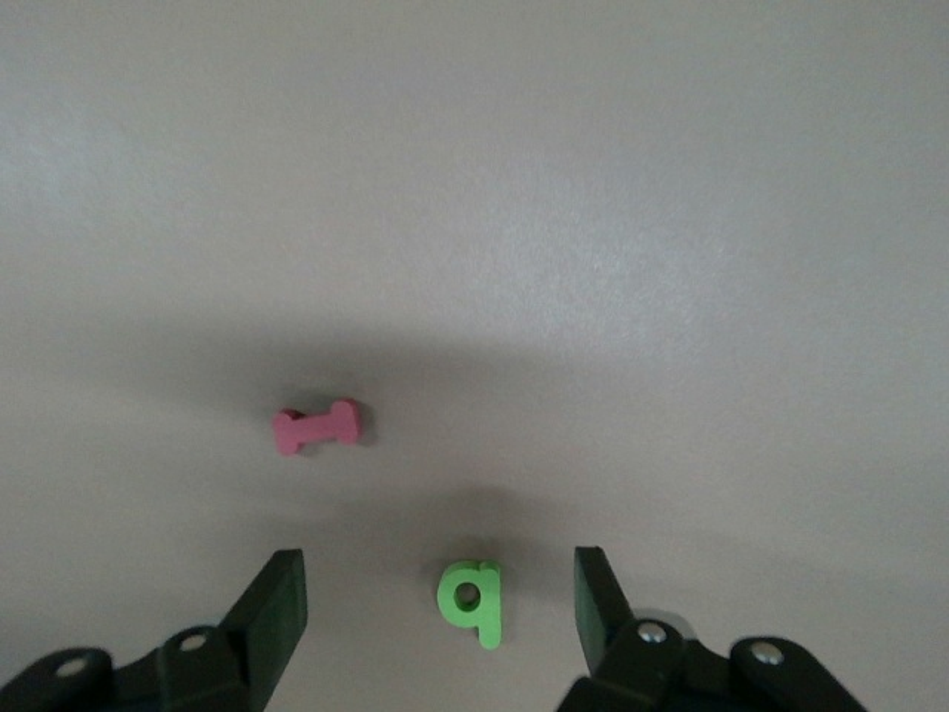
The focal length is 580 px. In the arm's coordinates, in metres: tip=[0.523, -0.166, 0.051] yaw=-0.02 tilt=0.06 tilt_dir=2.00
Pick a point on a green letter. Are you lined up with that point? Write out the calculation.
Green letter: pixel (470, 602)
Spot straight below the gripper: (452, 502)
Gap right in the picture ≈ 0.007 m
Gap up in the picture ≈ -0.040 m
Picture right, in the arm's axes = (cos(yaw), sin(yaw)) = (cos(-0.02), sin(-0.02)) = (1.000, -0.020)
Picture up, in the arm's axes = (-sin(yaw), cos(yaw)) = (0.020, 1.000)
Move = gap right × picture right + gap up × picture up = 0.007 × (1.000, -0.020) + (-0.040) × (0.020, 1.000) = (0.006, -0.040) m
New position = tip + move = (0.523, -0.166) + (0.006, -0.040) = (0.529, -0.206) m
Length of the move = √(0.006² + (-0.040)²) = 0.040 m
Lined up (within 0.02 m)? 0.040 ≥ 0.02, so no
